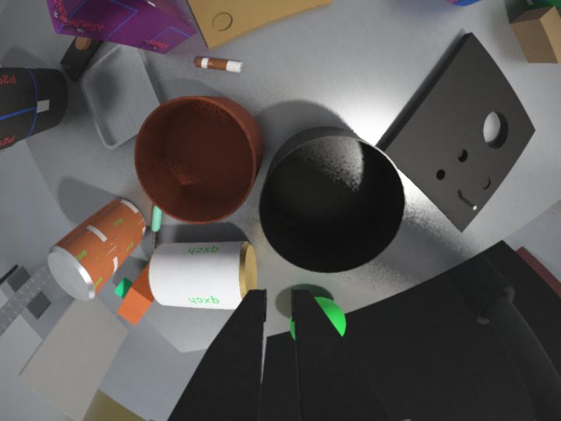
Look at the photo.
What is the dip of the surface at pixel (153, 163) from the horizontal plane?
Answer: About 90°
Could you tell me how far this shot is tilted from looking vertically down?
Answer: About 25°
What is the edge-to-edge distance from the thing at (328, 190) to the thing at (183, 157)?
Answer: About 0.8 centimeters
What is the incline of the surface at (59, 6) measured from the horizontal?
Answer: About 0°
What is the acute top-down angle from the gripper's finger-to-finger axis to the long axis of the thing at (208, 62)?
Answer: About 12°
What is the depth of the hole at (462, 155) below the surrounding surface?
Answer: About 0.9 centimeters
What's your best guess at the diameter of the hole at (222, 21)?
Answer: About 2.0 centimeters
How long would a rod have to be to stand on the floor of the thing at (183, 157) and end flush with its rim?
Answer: About 5.6 centimeters
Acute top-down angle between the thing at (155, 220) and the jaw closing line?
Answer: About 72°
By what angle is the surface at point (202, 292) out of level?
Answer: About 10°
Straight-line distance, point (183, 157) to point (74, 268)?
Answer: About 15.8 centimeters
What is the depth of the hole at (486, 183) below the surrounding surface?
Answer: About 0.3 centimeters
